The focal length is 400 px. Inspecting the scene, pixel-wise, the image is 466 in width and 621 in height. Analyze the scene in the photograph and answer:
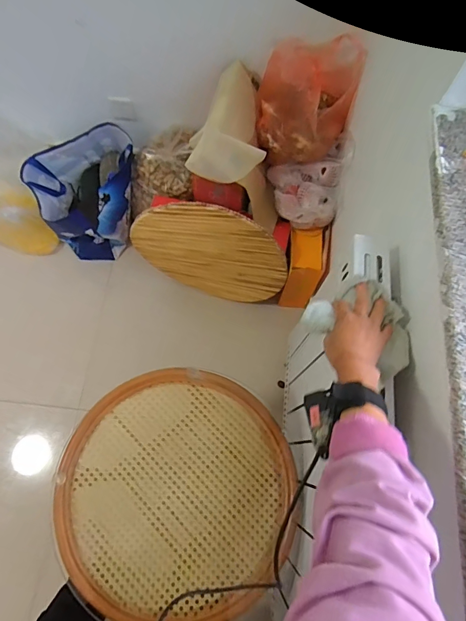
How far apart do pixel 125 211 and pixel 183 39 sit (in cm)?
90.2

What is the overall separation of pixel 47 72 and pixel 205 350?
1.305 m

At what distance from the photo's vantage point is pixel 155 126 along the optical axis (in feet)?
6.215

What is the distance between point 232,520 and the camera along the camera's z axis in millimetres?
757

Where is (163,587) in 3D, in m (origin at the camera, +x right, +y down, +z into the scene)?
(-0.125, 0.500, 0.717)

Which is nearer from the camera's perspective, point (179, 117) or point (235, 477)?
point (235, 477)

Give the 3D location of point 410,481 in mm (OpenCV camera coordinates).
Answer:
(161, 154, 359)

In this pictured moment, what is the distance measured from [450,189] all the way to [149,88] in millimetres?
1645

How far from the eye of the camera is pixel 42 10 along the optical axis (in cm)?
145.8

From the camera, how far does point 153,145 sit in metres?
1.319

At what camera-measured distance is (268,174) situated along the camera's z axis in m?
1.206

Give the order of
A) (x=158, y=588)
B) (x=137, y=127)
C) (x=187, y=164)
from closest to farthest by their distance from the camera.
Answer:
1. (x=158, y=588)
2. (x=187, y=164)
3. (x=137, y=127)

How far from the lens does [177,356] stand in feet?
4.819

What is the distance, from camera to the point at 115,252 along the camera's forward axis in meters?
1.460

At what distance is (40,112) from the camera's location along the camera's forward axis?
1.737m

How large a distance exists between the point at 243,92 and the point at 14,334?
3.873 feet

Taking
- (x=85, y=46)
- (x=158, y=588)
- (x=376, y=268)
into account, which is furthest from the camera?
(x=85, y=46)

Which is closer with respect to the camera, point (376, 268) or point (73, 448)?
point (376, 268)

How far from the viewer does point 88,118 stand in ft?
5.945

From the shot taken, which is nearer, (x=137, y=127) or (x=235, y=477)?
(x=235, y=477)

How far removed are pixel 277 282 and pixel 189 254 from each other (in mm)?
282

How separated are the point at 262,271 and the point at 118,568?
817 millimetres

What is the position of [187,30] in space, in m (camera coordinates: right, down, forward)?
(-0.194, -1.198, 1.699)
